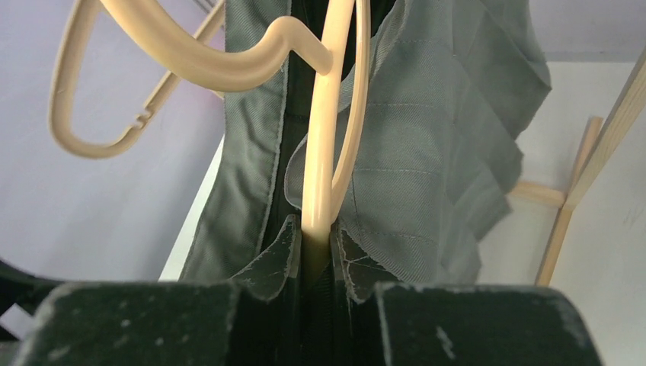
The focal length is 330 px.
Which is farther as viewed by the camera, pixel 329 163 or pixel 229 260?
pixel 229 260

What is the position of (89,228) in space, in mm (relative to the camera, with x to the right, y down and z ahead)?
(-514, 98, 723)

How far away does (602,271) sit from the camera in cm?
43.4

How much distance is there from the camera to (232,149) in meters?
0.20

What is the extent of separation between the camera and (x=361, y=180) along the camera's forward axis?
17.9 centimetres

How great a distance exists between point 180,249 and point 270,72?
32.71 inches

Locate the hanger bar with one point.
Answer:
(323, 168)

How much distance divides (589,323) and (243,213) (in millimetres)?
485

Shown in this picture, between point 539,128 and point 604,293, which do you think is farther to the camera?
point 539,128

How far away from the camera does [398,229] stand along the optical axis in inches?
6.81

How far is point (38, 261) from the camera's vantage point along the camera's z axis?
0.66m

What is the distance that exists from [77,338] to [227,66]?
0.225 feet

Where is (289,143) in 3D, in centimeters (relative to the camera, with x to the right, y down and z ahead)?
(-1.9, -2.4, 19.6)

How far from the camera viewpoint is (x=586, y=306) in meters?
0.43

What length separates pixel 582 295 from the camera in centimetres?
43.5

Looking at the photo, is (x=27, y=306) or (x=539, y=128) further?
(x=539, y=128)

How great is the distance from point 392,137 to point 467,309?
0.504ft

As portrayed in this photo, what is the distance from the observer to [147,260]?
2.794 feet
